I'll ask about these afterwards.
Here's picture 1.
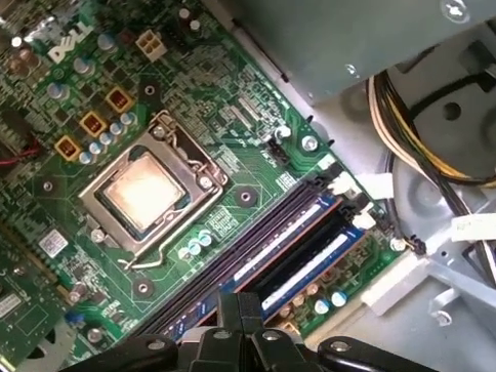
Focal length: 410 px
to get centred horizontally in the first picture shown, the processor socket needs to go right.
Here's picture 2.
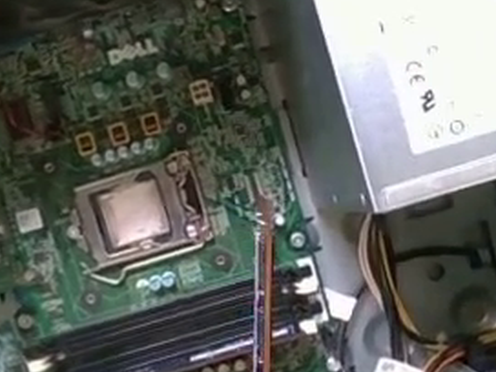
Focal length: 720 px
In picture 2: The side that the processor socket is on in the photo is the left.
